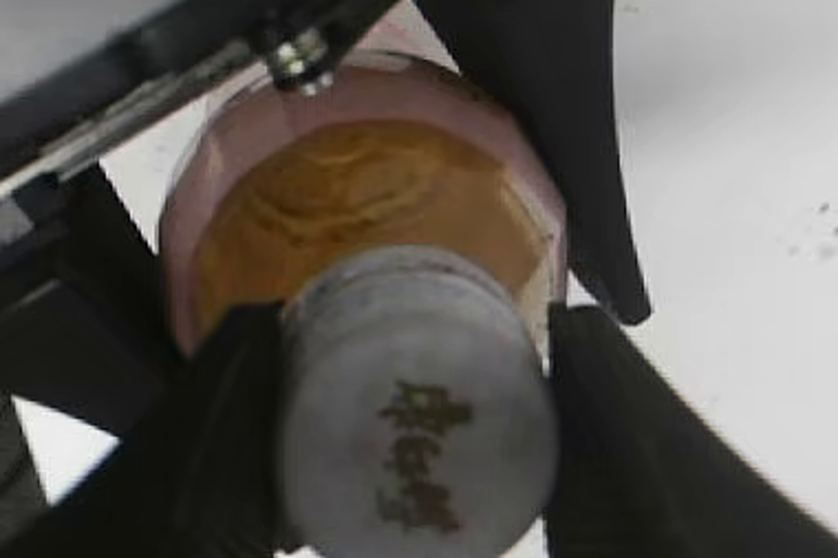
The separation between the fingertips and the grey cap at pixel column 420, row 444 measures 19 millimetres.
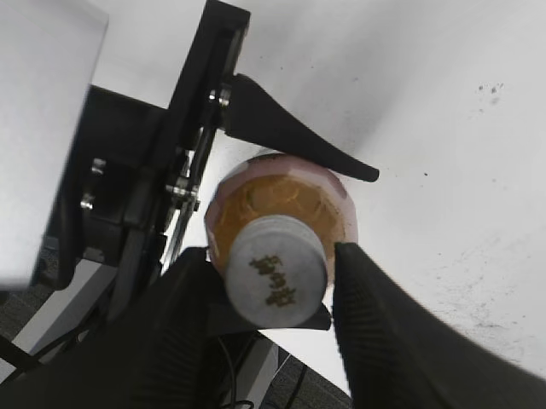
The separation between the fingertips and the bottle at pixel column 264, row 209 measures 30 millimetres.
